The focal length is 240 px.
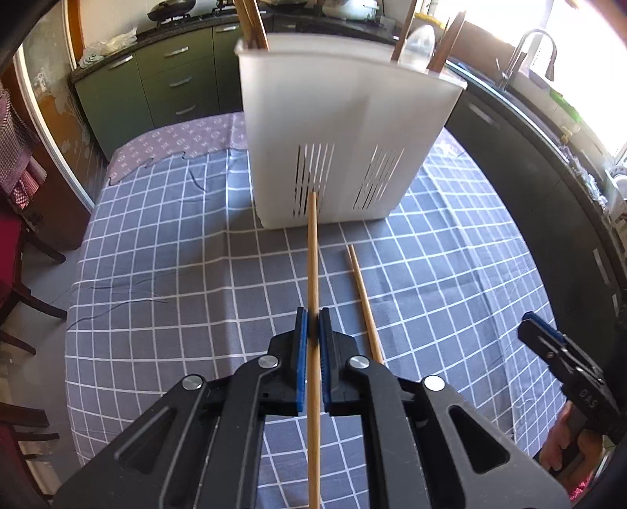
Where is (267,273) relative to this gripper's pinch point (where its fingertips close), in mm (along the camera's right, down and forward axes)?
(-36, -20, 69)

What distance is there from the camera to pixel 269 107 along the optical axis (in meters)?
0.109

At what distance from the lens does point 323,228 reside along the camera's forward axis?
0.746ft

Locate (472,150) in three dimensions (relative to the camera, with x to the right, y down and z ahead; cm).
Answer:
(52.5, -34.6, 60.1)

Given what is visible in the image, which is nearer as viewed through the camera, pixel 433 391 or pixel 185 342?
pixel 433 391

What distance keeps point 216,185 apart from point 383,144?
18.0 centimetres

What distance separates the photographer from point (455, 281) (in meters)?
0.215

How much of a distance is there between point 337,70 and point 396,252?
17.2 cm

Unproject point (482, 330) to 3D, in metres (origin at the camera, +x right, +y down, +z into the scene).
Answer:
(0.173, 0.075, 0.191)

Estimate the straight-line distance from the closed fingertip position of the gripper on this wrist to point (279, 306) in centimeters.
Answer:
6.2

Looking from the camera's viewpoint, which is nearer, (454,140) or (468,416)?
(468,416)

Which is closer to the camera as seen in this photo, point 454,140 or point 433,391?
point 433,391

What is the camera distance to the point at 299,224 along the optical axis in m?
0.220

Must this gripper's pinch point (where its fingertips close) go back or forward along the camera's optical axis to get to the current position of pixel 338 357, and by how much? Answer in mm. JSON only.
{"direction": "back", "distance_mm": 46}

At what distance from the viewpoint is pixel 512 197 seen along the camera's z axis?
0.547 m

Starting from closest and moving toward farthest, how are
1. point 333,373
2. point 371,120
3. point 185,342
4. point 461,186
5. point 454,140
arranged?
point 333,373 → point 371,120 → point 185,342 → point 461,186 → point 454,140

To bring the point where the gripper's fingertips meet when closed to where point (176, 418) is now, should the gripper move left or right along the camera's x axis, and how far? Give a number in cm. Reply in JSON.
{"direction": "left", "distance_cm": 3.8}

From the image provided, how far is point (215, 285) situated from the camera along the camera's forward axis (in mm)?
190

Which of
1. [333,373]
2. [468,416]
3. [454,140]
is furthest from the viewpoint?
[454,140]

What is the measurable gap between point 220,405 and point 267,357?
2.6cm

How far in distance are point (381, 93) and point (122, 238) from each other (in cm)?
26.8

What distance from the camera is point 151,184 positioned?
23.7 centimetres

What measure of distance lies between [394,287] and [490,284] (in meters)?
0.129

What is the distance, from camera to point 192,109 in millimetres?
1257

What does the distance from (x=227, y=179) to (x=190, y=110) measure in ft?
5.019

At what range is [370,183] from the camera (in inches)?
7.18

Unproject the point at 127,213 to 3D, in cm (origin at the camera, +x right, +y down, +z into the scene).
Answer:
(-21.1, -5.0, 21.5)
